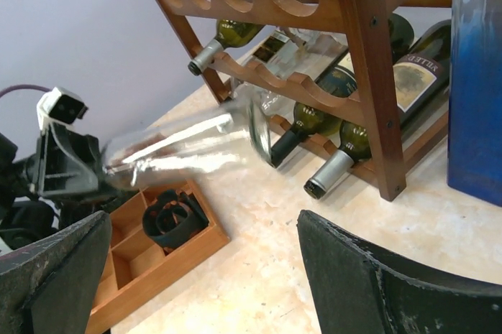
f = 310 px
Which way should the gripper drift, left or right, to bump into the wooden compartment tray at (131, 256)?
=> left
If the gripper visits the blue bottle at (482, 132) and then comes home, is the outward part of the trip rightward as seen from the wrist camera?
=> yes
